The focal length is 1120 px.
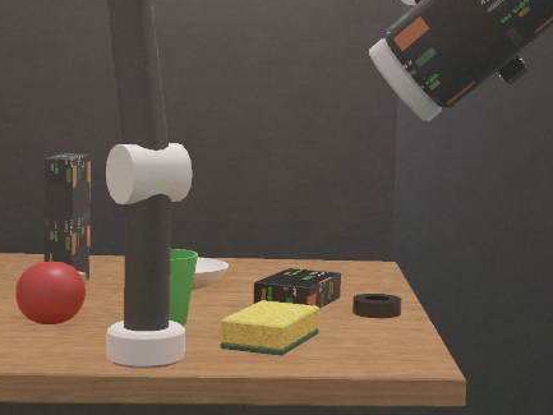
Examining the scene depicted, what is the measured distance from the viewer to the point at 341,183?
6.425ft

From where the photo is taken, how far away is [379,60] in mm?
762

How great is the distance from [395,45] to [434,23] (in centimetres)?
3.1

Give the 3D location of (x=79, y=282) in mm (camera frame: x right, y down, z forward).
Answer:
(-227, 87, 1322)

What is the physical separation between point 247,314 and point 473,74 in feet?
1.859

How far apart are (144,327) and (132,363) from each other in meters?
0.038

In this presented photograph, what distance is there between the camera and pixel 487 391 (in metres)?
2.771

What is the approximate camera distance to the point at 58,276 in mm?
1304

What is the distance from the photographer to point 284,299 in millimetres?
1418

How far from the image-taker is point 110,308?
1424 mm

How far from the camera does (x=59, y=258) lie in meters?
1.518

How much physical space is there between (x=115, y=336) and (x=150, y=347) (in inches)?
1.50

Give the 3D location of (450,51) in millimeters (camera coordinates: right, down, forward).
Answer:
(116, -104, 742)

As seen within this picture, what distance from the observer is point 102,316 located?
1.380m
